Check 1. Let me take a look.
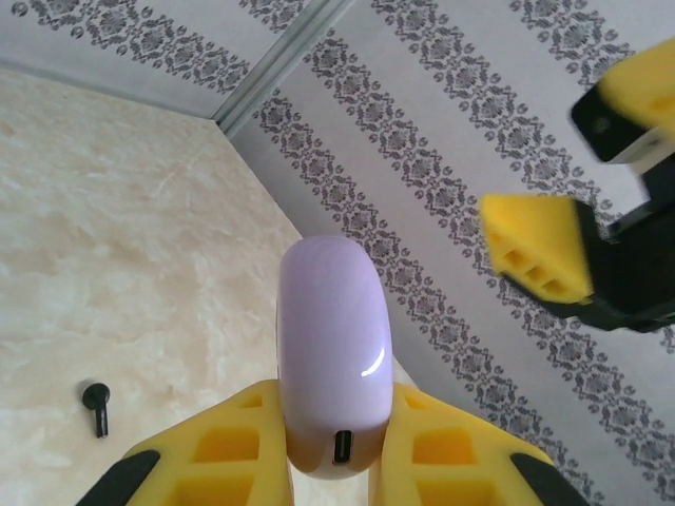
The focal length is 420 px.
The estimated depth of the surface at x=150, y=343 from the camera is three hundred seventeen millimetres.
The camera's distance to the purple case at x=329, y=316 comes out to seventy millimetres.
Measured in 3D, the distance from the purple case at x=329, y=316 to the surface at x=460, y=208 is five hundred ninety-nine millimetres.
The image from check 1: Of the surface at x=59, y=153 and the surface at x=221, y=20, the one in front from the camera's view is the surface at x=59, y=153.
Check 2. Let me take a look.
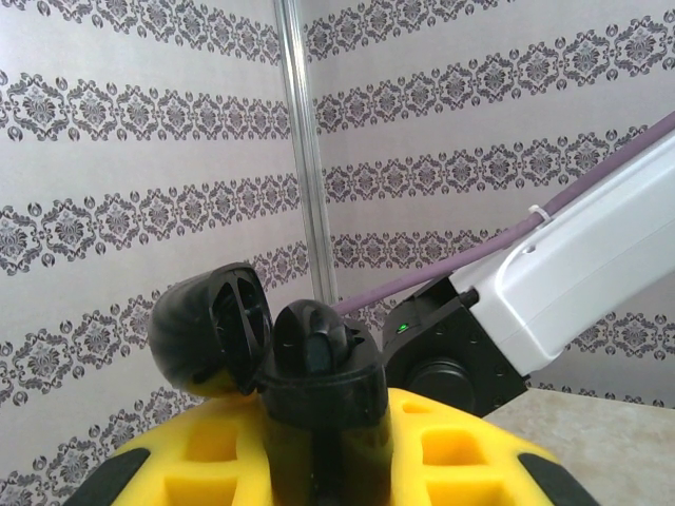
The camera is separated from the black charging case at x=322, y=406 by fifty-eight millimetres.
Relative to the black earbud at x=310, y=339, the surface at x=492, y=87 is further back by five hundred seventy millimetres.
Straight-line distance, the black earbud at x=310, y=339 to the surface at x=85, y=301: five hundred thirteen millimetres.
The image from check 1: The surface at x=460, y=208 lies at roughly six hundred thirty millimetres from the camera.
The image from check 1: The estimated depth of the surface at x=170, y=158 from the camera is five hundred twelve millimetres.
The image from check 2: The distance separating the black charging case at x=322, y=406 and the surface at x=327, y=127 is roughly seven hundred eighty-seven millimetres.
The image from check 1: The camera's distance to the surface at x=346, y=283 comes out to seventy-three millimetres.
